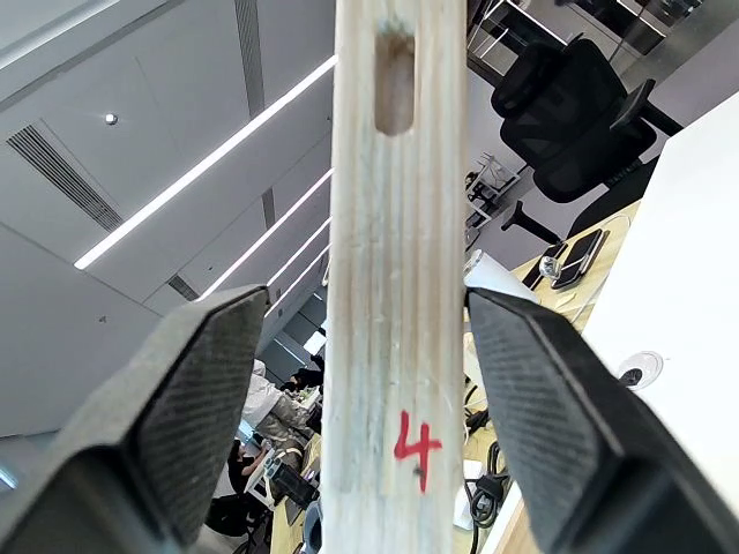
camera to the point at (x=355, y=479) distance pls
Use a full sentence. The distance from the camera to the point at (x=355, y=479) is 8.6 centimeters.
Could you estimate how far the point at (x=531, y=361) is from the camera? Tell me briefly. The depth at the point at (x=531, y=361) is 6.6 centimeters.
Estimate the camera's range to the point at (x=166, y=480). Use a full sentence. From where the picture was taken, the point at (x=166, y=480) is about 6.2 centimeters away.
Compute the depth of the point at (x=222, y=440) in camera coordinates. Use a full sentence. Seen from the camera, the point at (x=222, y=440) lies at a depth of 8.0 centimeters.
